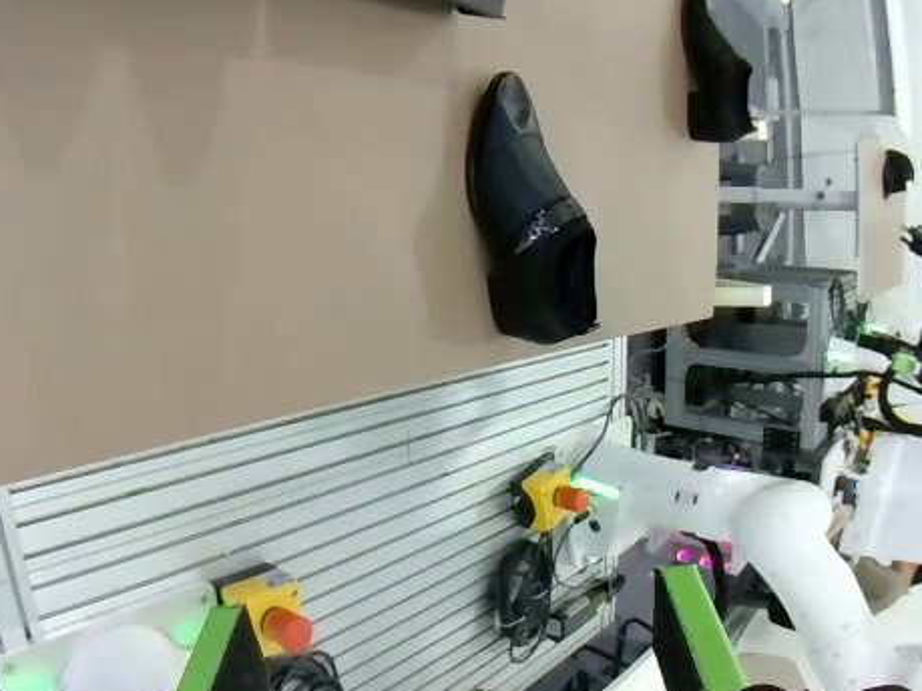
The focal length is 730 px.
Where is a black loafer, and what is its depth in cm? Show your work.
Pixel: (537, 234)
Endpoints: (501, 75), (558, 340)
Size in the image = √((558 − 501)² + (340 − 75)²) = 271 px
True size ≈ 27.0 cm
Depth = focal length × true size ÷ size in the image = 730 × 27.0 ÷ 271 = 72.7 cm
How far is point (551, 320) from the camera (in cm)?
71.3
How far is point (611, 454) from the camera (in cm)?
115.1
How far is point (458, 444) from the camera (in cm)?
96.2
